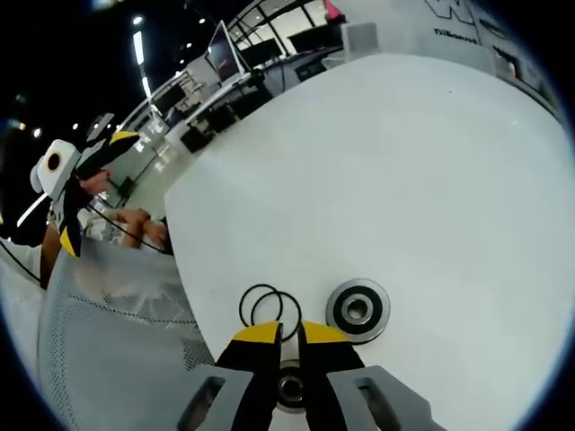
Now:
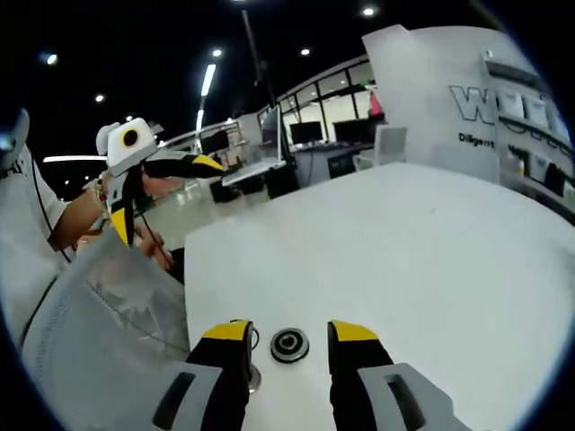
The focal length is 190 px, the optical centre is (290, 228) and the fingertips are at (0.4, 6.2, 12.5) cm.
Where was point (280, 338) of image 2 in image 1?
[342, 302]
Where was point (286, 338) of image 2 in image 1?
[352, 303]
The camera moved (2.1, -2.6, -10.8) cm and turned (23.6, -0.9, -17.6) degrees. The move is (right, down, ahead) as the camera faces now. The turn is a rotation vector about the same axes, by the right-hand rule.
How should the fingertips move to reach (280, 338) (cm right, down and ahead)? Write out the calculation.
Same point in image 1: (342, 302)
Lens distortion: significant, but it mostly cancels in the depth
Without the rotation = (342, 302) rotated by (-23.6, 0.9, 17.6) degrees = (315, 436)
Shift in y = 436 - 338 = 98 px
Pixels from centre = 436 - 228 = 208 px
Depth = (focal length * move down - pixels from centre * move ahead) / shift = (190 * (-2.6) - 208 * (-10.8)) / 98 = (-494 - (-2246.4)) / 98 = 1752.4 / 98 = 17.9 cm
Right of the camera ≈ -1.0 cm
Down from the camera ≈ 11.7 cm
Offset = (right, down, depth) - fingertips = (-1.0, 11.7, 17.9) - (0.4, 6.2, 12.5) = (-1.4, 5.5, 5.4) cm
If I closed now, would that point be between the fingertips? no
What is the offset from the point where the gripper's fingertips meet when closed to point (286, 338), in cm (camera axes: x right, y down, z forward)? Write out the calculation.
Same point in image 1: (352, 303)
Lens distortion: significant, but it mostly cancels in the depth
Without the rotation = (352, 303) rotated by (-23.6, 0.9, 17.6) degrees = (328, 443)
Shift in y = 443 - 338 = 105 px
Pixels from centre = 443 - 228 = 215 px
Depth = (focal length * move down - pixels from centre * move ahead) / shift = (190 * (-2.6) - 215 * (-10.8)) / 105 = (-494 - (-2322)) / 105 = 1828 / 105 = 17.4 cm
Right of the camera ≈ -0.4 cm
Down from the camera ≈ 11.5 cm
Offset = (right, down, depth) - fingertips = (-0.4, 11.5, 17.4) - (0.4, 6.2, 12.5) = (-0.8, 5.3, 4.9) cm
If I closed now, would that point be between the fingertips? no
